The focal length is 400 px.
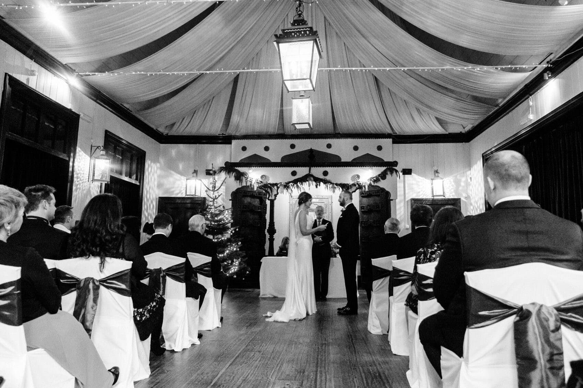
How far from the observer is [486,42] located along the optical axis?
16.6 feet

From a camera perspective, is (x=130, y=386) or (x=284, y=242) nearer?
(x=130, y=386)

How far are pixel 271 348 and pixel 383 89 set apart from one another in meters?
6.32

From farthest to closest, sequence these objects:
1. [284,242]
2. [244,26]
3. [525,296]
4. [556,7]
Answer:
1. [284,242]
2. [244,26]
3. [556,7]
4. [525,296]

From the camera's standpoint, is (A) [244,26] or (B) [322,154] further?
(B) [322,154]

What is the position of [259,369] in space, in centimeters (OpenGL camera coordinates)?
(-25, -135, -304)

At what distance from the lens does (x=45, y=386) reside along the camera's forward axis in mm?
1863

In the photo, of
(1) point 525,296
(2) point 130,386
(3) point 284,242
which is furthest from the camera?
(3) point 284,242

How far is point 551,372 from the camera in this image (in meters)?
1.47

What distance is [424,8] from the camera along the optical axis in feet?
16.4

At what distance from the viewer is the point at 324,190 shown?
32.1 ft

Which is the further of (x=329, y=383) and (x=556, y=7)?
(x=556, y=7)

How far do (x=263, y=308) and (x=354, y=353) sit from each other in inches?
107

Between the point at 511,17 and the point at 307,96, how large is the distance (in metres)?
2.84

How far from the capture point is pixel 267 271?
756 cm

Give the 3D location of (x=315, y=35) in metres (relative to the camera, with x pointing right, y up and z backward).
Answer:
(0.25, 1.65, -4.11)

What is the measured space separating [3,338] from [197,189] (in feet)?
26.2

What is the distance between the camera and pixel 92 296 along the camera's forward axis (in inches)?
94.4

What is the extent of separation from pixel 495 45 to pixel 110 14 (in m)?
4.80

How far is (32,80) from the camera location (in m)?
5.27

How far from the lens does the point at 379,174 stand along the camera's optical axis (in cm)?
934

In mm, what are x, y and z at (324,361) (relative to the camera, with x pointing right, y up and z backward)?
(278, -1394, -3285)

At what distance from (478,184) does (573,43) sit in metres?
4.02
